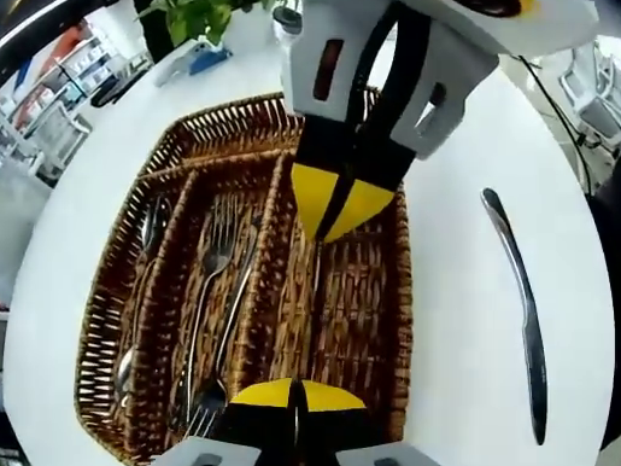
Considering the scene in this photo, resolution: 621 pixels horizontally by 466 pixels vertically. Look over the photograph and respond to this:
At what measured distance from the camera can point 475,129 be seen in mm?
230

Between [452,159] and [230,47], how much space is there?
576 millimetres

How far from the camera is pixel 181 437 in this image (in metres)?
0.129

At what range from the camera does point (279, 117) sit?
0.259m

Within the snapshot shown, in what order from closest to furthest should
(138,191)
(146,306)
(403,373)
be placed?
(403,373) < (146,306) < (138,191)

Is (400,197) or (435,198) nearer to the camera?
(400,197)

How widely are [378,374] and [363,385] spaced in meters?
0.011

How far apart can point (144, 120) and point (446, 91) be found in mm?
593

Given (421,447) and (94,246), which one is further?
(94,246)

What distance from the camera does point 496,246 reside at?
16.4 centimetres

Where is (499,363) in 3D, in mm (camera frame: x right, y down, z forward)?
(133, 85, 122)

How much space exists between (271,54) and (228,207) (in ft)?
1.392

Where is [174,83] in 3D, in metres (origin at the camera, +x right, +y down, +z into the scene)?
(-0.353, -0.409, 0.524)

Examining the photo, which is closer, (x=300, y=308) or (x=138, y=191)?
(x=300, y=308)

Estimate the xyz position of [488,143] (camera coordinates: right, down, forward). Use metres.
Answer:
(0.197, -0.104, 0.218)

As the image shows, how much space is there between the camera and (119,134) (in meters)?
0.456

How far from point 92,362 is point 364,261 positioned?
0.837 ft

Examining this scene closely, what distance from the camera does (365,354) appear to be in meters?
0.144

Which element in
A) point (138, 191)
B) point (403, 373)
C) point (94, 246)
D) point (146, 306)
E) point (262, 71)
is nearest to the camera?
point (403, 373)

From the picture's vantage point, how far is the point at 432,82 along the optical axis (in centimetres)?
8.1

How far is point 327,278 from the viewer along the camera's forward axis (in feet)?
0.574

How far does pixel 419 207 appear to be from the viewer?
0.195m

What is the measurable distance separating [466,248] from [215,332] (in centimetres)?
20.1
